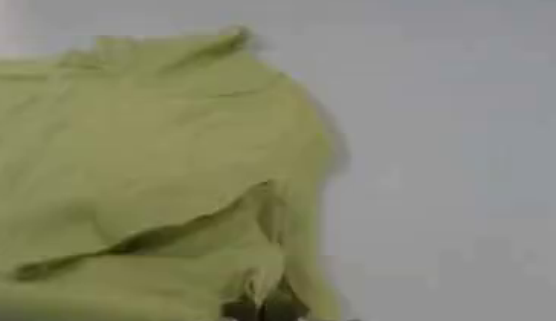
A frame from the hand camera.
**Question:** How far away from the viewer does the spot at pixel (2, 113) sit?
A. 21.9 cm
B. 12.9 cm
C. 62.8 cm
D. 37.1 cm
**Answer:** D

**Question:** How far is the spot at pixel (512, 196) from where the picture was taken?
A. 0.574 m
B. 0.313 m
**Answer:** B

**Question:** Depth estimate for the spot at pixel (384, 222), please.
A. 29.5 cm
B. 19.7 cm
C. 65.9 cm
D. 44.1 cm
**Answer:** A

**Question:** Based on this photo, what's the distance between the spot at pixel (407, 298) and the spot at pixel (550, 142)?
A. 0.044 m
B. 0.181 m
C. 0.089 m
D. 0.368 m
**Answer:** B

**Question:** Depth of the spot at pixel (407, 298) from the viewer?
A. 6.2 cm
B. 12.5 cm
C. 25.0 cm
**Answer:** C

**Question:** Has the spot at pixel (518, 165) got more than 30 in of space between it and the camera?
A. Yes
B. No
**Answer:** B

